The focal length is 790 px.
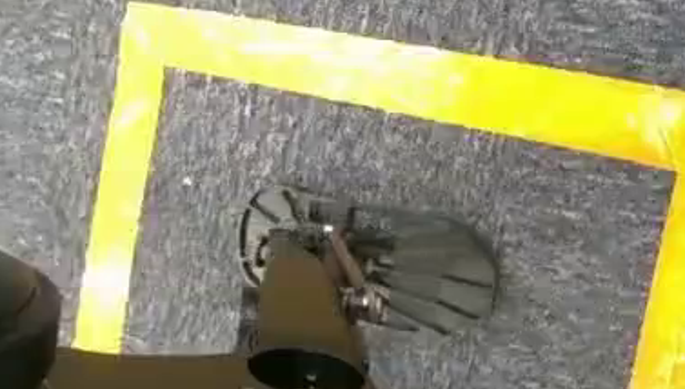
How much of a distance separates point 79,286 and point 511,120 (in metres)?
0.482

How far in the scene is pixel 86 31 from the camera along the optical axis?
78.9cm

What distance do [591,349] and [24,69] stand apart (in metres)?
0.625

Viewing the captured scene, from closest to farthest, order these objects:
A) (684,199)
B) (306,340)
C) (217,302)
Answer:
1. (306,340)
2. (684,199)
3. (217,302)

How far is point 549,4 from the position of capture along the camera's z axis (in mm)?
597

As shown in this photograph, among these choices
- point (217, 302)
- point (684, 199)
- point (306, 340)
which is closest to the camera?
point (306, 340)

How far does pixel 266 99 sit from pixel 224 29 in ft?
0.258

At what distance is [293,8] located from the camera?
687mm

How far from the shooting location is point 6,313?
201mm

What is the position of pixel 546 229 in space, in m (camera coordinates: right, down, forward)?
(0.154, 0.026, 0.612)

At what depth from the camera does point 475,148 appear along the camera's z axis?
628mm

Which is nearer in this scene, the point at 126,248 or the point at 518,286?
the point at 518,286

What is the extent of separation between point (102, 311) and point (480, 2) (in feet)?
1.602

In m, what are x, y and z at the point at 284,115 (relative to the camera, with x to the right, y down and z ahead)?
(-0.052, -0.071, 0.700)

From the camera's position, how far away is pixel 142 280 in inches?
31.10

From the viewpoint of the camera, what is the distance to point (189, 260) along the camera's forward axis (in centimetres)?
76.1

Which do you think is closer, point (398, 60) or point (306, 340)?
point (306, 340)

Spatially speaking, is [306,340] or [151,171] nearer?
[306,340]

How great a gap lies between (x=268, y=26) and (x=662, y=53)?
329 mm

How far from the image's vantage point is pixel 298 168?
69.8 centimetres

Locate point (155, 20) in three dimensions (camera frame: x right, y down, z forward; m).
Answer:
(-0.182, -0.169, 0.751)

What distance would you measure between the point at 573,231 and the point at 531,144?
0.072m

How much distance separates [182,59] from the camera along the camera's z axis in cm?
74.1
